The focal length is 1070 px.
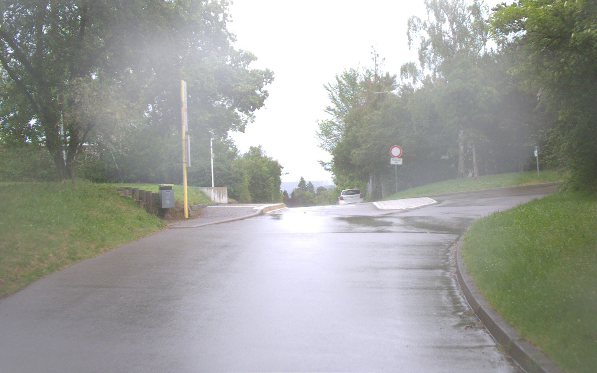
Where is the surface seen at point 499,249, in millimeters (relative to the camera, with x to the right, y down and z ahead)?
(2720, 891, 14245)

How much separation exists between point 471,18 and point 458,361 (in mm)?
45999

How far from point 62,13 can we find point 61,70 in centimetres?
140

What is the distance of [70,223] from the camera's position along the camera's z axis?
57.5 ft

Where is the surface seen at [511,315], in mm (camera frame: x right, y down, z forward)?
(1867, 1144, 9231)

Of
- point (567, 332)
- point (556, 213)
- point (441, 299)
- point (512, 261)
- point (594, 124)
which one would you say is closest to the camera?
point (567, 332)

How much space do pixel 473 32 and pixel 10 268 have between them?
4244 cm

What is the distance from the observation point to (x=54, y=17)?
26097mm

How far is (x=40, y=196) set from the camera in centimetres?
2082

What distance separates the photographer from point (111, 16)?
24.9 m

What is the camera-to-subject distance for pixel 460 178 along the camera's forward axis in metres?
47.2

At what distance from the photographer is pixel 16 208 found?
59.8 feet

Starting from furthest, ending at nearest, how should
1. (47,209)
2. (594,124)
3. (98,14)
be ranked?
(98,14) > (594,124) > (47,209)

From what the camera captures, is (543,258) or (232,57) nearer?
(543,258)

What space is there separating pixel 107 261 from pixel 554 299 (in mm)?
6871

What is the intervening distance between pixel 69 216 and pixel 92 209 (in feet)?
5.32

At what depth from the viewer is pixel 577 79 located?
81.3 ft

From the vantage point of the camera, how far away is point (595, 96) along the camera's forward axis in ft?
76.8

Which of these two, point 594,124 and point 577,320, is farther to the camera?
point 594,124

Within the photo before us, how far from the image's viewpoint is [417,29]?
172ft

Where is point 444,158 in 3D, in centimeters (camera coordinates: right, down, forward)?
(766, -126, 5526)

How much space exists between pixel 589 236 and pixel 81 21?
1582cm

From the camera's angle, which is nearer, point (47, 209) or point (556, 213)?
point (47, 209)
